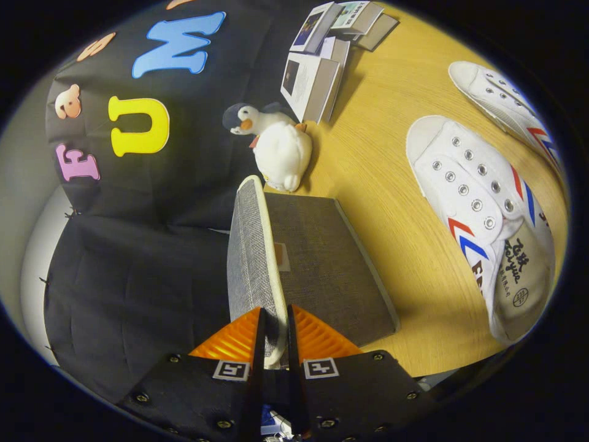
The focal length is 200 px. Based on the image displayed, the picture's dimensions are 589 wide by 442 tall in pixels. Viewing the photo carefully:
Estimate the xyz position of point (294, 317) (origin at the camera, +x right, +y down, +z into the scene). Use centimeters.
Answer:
(0.1, 7.2, 11.7)

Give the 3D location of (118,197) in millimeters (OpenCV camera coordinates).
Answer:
(-979, -168, 801)

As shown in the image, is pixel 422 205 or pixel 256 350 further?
pixel 422 205

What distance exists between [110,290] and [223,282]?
2.064 ft

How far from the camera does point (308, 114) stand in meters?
0.34

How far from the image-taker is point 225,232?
1.23m

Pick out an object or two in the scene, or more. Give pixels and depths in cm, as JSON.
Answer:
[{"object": "white plush penguin", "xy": [279, 150], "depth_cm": 42.7}, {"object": "grey fabric storage box", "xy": [325, 264], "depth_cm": 23.3}, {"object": "wooden table", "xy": [386, 184], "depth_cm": 25.8}]

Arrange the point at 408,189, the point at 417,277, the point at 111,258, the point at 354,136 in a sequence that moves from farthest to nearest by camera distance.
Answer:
the point at 111,258 > the point at 354,136 > the point at 408,189 > the point at 417,277

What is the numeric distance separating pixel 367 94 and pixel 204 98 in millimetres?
610

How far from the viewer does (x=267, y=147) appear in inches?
17.38

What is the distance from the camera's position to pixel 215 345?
0.256 ft

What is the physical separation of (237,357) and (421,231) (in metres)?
0.23

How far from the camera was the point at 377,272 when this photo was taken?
0.26 meters

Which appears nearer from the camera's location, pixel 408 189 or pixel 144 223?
pixel 408 189

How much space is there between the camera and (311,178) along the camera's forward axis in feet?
1.54

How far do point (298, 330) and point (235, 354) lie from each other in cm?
4.2

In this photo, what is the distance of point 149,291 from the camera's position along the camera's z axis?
732 mm

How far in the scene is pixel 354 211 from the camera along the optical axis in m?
0.32
